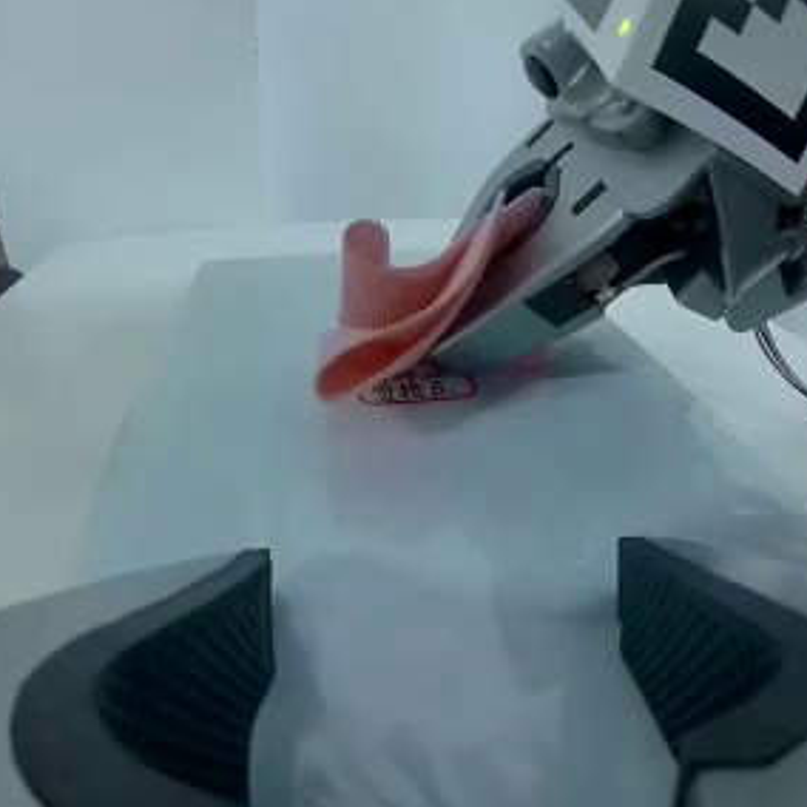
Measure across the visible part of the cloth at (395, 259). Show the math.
Physical size ≈ 4.9 cm
Endpoints: (358, 222), (457, 320)
Size in the image = √((457 − 358)² + (320 − 222)²) = 139 px
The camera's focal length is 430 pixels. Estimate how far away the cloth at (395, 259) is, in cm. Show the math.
Depth = focal length × physical size / size in the image = 430 × 4.9 / 139 = 15.2 cm
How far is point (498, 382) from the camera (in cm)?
18.8
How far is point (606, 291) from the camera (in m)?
0.138
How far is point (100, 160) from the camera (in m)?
0.437
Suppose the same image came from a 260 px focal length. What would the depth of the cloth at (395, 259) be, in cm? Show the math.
Depth = focal length × physical size / size in the image = 260 × 4.9 / 139 = 9.2 cm
